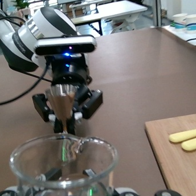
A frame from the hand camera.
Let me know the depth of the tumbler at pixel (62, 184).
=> The tumbler at pixel (62, 184) has a depth from the camera of 10.4 centimetres.
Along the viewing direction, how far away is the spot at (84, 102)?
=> The image puts the spot at (84, 102) at a depth of 38.1 centimetres.
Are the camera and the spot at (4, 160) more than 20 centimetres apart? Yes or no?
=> yes
